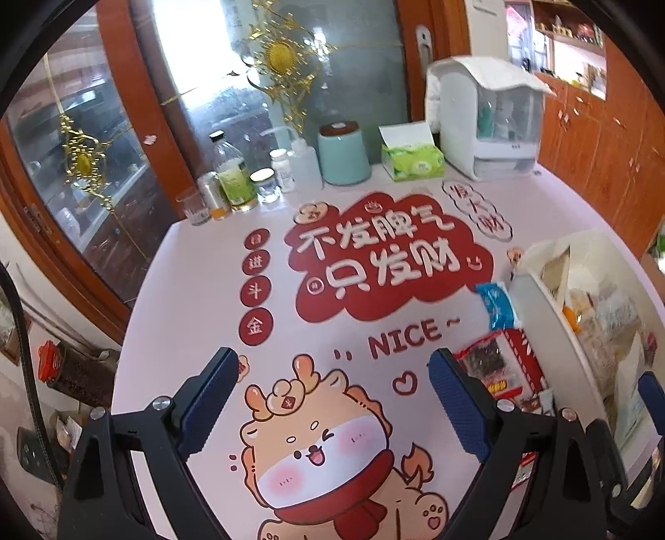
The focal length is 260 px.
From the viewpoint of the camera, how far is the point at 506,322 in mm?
269

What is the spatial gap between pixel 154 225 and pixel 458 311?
6.267ft

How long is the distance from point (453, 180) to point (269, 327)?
505mm

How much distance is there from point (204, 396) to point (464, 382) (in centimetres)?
9.4

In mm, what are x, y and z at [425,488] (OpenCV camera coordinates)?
(97, 212, 186)

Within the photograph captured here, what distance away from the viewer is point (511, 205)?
0.433 meters

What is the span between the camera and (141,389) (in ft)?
1.009

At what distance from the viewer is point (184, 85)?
1.265ft

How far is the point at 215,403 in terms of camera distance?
8.4cm

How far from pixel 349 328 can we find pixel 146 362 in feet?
1.148

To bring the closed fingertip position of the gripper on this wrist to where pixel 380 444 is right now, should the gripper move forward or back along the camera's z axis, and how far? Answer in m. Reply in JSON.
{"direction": "forward", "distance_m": 0.098}

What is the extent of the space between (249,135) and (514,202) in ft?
2.088

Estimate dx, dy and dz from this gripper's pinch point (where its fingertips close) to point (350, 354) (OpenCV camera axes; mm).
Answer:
(24, 54, 175)

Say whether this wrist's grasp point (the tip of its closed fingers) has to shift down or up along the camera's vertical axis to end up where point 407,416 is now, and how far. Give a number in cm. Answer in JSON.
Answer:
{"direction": "down", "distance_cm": 11.2}

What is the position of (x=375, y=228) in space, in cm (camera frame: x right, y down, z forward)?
(8.0, -9.6, 44.6)

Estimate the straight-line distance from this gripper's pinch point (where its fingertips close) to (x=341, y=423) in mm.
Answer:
172

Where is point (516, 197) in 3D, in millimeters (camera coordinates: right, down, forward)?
(424, -194, 449)

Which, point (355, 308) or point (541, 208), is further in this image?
point (541, 208)

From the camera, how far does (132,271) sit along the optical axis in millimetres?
1171

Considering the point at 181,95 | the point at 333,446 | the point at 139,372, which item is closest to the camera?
the point at 333,446

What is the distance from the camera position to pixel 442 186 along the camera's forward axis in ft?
1.658

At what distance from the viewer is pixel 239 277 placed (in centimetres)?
42.7

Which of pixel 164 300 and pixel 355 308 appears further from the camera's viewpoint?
pixel 164 300

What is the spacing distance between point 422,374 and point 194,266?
1.504 ft

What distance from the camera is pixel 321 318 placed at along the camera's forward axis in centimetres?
34.6

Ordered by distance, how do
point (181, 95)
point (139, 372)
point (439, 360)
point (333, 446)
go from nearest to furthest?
point (439, 360) → point (333, 446) → point (139, 372) → point (181, 95)

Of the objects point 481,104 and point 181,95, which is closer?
point 481,104
